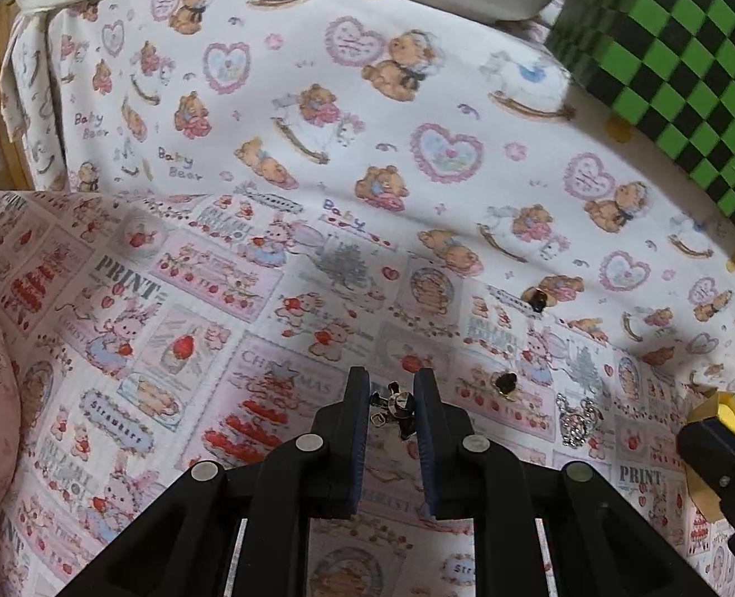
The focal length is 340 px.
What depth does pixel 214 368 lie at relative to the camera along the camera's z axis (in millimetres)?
142

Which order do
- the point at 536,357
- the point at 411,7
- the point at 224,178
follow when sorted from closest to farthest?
the point at 411,7 < the point at 536,357 < the point at 224,178

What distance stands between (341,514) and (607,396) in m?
0.211

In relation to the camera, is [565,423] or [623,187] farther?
[565,423]

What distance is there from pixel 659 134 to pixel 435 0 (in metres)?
0.112

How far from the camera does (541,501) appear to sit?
0.062 m

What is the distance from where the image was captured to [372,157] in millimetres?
171

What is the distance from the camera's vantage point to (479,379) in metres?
0.169

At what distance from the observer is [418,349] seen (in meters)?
0.173

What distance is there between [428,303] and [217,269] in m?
0.119

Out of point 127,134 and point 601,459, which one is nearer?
point 601,459

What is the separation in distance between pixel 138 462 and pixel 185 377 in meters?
0.046

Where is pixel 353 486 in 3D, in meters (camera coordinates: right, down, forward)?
(-0.004, 0.042, 0.068)

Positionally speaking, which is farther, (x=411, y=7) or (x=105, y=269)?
(x=105, y=269)

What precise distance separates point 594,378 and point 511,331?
77 millimetres

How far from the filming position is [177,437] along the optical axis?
12.1 centimetres

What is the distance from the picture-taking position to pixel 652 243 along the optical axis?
0.145m

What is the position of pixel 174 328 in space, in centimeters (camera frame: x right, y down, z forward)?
(-9.5, 1.5, 14.8)

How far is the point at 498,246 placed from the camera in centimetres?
18.9

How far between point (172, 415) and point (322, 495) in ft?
0.317

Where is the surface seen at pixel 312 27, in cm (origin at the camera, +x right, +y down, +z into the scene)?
(-2.8, -12.7, 12.3)

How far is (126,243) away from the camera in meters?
0.168

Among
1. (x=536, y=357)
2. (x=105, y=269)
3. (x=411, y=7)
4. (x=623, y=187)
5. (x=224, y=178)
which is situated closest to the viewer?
(x=411, y=7)
